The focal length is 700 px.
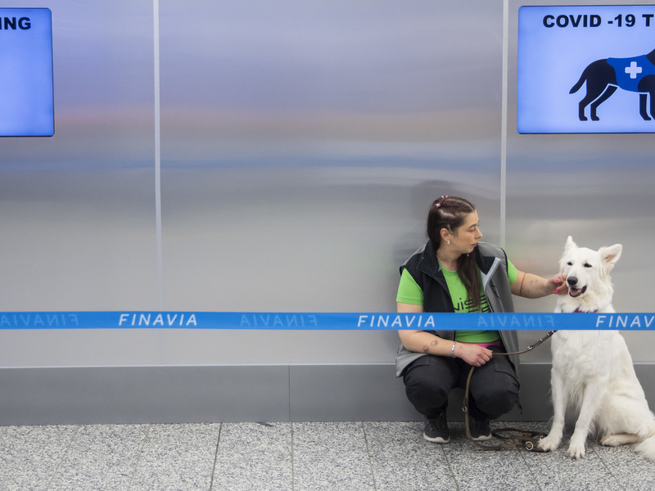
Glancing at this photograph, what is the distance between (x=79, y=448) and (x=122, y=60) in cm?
188

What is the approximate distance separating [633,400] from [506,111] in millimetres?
1512

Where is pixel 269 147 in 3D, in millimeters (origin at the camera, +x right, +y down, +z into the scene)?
(-290, -492, 3552)

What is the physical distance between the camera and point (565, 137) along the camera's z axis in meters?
3.54

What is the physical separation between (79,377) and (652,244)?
9.95 feet

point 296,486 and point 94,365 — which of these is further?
point 94,365

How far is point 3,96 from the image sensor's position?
139 inches

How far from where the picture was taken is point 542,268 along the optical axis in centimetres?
363

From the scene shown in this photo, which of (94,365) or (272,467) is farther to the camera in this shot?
(94,365)

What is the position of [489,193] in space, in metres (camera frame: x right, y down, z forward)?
(0.83, -0.27, 3.57)

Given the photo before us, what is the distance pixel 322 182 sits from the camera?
11.7 ft

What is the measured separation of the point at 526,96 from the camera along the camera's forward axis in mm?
3523

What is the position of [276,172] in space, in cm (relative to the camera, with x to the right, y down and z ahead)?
(-26, -37, 357)

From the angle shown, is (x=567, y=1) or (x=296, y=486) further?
(x=567, y=1)

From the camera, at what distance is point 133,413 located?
3.66m

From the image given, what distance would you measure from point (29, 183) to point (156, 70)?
0.85 metres

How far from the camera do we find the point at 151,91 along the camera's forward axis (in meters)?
3.52

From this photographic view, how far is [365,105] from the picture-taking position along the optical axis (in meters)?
3.53

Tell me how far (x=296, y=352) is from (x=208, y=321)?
0.77 metres

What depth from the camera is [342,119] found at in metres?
3.54

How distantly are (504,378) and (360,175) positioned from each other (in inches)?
48.0
